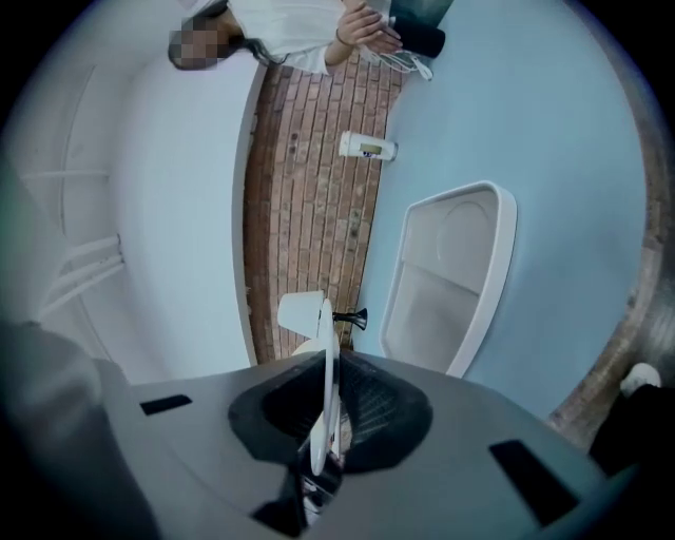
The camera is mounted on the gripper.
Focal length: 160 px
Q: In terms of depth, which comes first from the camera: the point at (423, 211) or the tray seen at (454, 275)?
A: The tray seen at (454, 275)
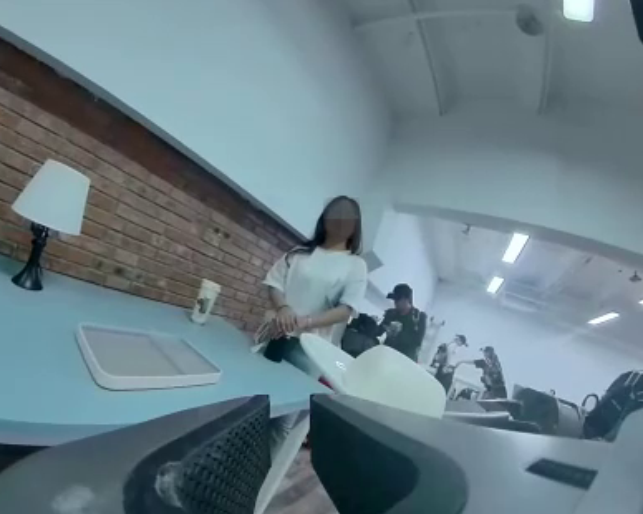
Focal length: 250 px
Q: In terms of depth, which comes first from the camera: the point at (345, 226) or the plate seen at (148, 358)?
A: The plate seen at (148, 358)
